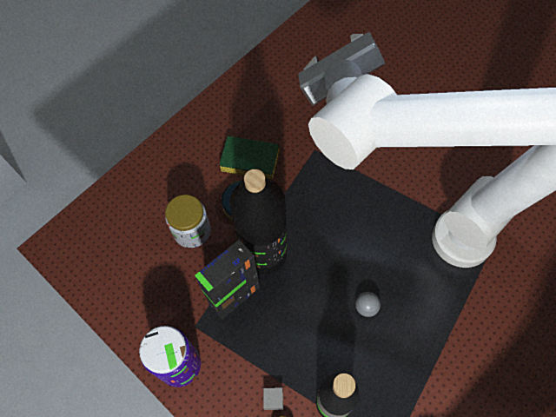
[request] Calculate the distance from the cube at x=273, y=399 to the box at x=229, y=279. A rough figure will do.
[reply] 22 cm.
[request] how far away is point x=460, y=261 from the camera in this shot
A rough figure will do.
[reply] 104 cm.
[request] Give an estimate of the distance between the sponge at x=248, y=156 and the ball at x=367, y=304. A rough figure will do.
[reply] 39 cm.
[request] What's the distance to the ball at x=367, y=304 from the camera position? A rough figure will do.
[reply] 100 cm.
[request] Check whether the distance from the camera to the box at x=229, y=279 is below 47 cm.
[reply] No.
[request] The cube at x=273, y=399 — depth? A rough figure will do.
[reply] 95 cm.
[request] Where along the depth axis is point x=278, y=399, counting from the camera? A rough figure will do.
[reply] 95 cm.
